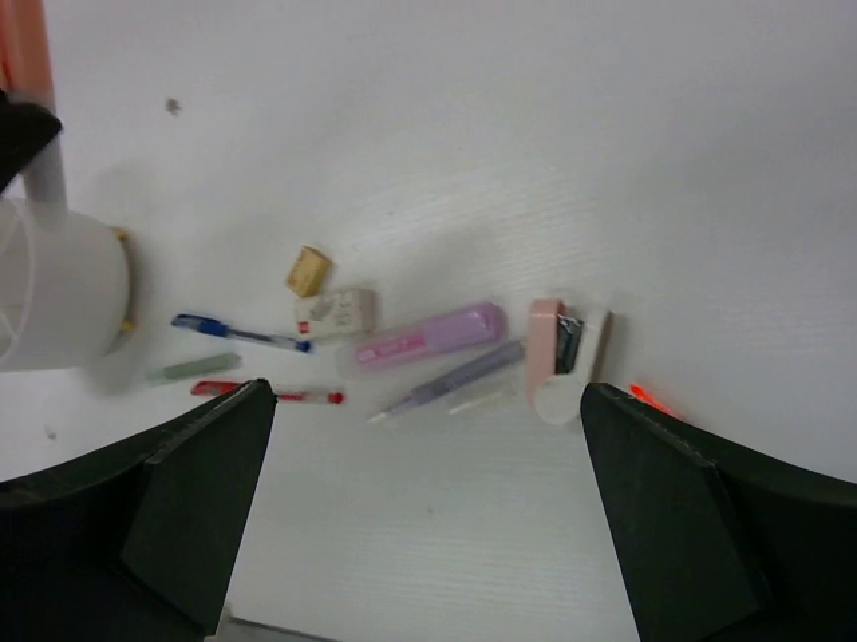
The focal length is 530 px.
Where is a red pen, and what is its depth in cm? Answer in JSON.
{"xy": [311, 395], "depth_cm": 37.8}
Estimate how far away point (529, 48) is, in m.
0.317
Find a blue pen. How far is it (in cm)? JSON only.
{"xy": [192, 321], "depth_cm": 43.5}
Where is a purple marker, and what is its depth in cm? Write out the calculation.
Position in the image: (477, 324)
Opposite edges: (423, 322), (431, 354)
Apparent span = √((431 - 423)² + (354 - 322)²) = 33 px
Real span ≈ 2.0 cm
Distance = focal length · real span / apparent span = 530 · 2.0 / 33 = 32.1 cm
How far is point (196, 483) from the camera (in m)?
0.103
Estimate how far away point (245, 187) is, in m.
0.426
